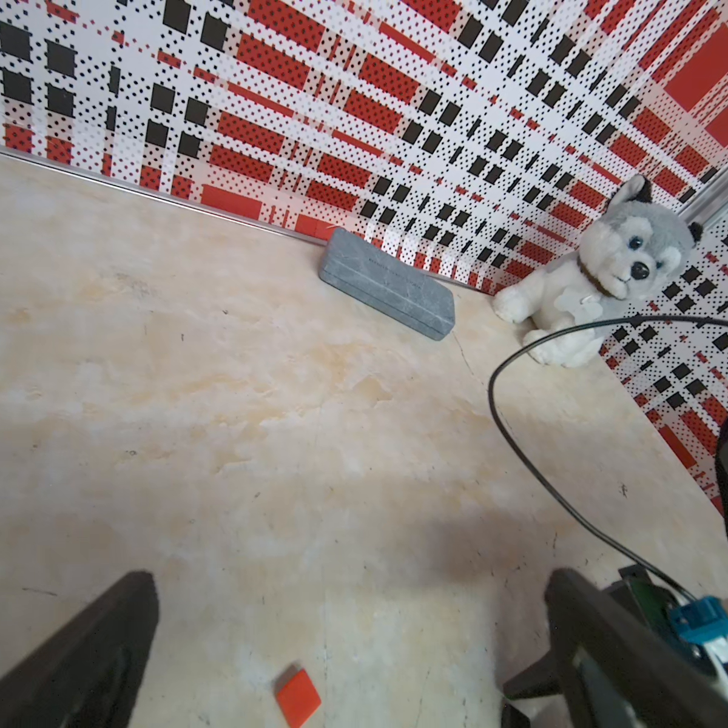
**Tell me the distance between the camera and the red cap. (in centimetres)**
20.2

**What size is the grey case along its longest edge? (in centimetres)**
16.2

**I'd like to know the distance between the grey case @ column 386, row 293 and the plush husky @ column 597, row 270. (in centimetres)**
27.6

